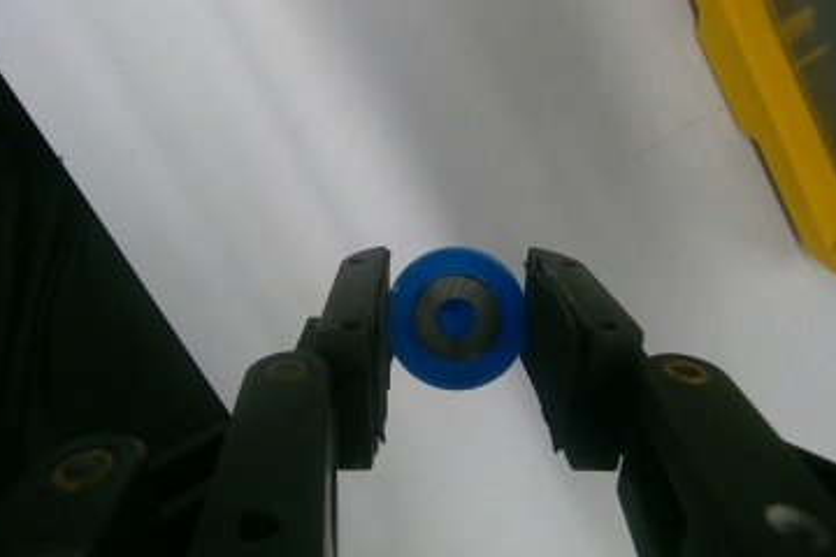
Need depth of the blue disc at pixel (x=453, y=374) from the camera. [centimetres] 8.9
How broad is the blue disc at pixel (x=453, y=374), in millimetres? 23
